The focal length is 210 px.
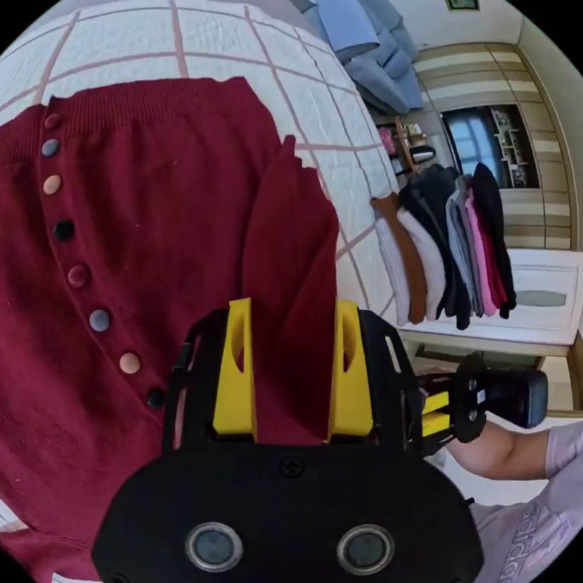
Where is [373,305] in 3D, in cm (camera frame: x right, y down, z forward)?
(18.3, 2.9, 45.3)

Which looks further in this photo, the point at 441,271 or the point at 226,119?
the point at 441,271

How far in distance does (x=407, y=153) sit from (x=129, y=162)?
2.23 metres

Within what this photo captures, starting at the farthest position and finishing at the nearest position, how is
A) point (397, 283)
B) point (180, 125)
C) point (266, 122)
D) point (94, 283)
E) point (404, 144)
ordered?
point (404, 144) > point (397, 283) > point (266, 122) > point (180, 125) > point (94, 283)

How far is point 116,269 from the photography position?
0.13 m

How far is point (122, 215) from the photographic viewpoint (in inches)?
5.26

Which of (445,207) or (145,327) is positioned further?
(445,207)

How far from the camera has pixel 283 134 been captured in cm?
27.6

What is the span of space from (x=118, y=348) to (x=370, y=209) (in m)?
0.52

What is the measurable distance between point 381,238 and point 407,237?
0.06m

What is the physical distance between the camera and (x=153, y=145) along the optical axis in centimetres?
14.6

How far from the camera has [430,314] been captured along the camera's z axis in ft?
1.63

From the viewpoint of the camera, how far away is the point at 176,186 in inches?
6.56

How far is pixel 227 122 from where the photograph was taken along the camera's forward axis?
19.5 cm

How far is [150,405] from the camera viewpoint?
0.449 feet

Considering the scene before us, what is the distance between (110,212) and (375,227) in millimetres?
502

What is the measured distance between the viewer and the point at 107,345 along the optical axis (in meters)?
0.12

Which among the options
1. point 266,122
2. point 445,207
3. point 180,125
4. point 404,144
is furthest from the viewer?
point 404,144

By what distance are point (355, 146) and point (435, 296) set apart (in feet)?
1.37

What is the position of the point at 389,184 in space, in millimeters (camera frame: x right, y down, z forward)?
(308, -337, 583)

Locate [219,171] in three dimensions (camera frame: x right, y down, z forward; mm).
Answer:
(-74, -127, 194)

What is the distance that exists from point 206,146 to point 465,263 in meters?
0.49
